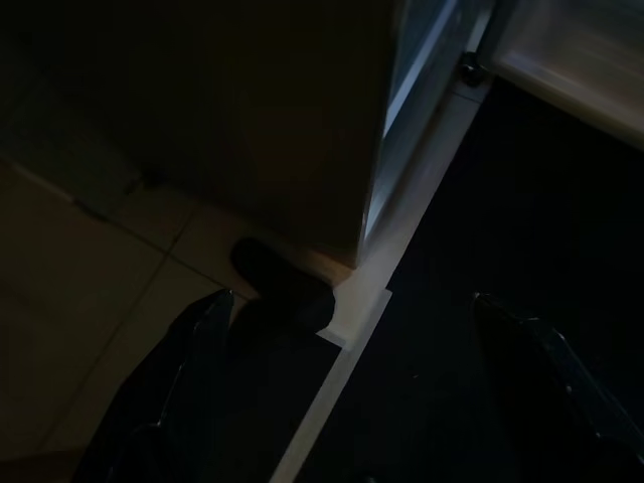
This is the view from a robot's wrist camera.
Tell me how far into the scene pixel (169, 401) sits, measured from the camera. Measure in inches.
It's about 2.7 in away.

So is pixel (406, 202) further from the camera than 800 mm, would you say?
no

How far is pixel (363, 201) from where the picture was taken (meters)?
0.274 m.

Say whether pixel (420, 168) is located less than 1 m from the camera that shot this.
yes

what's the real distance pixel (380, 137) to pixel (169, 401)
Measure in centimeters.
Around 16.8 cm.

